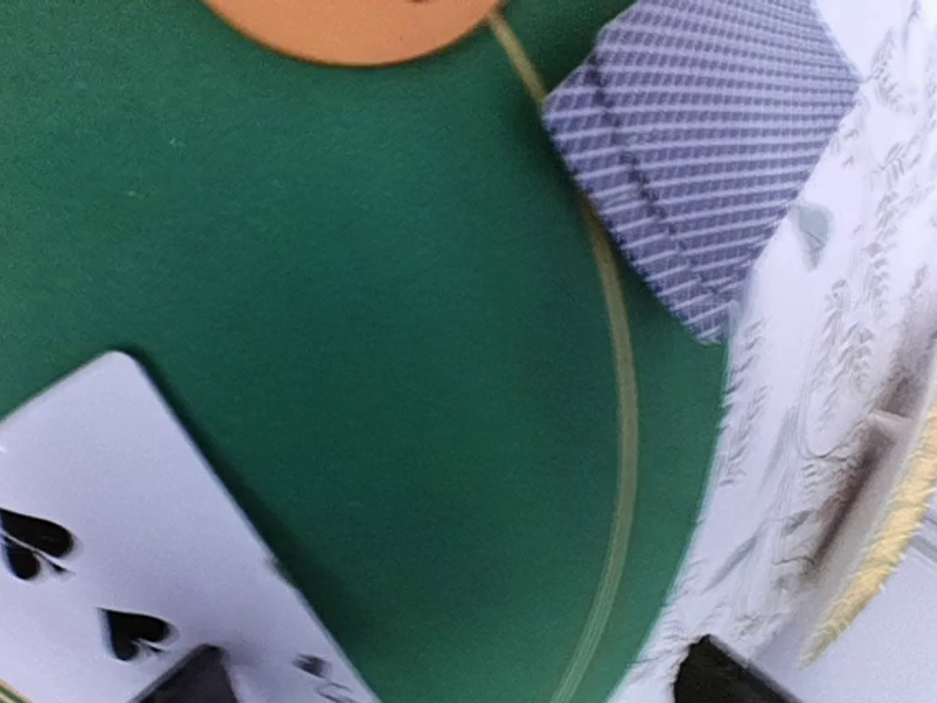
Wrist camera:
For the fingers to point straight at the face-up spade card @ (99,544), how much horizontal and vertical travel is needed? It may not be in the frame, in which case answer absent.
5.4 cm left and 3.5 cm up.
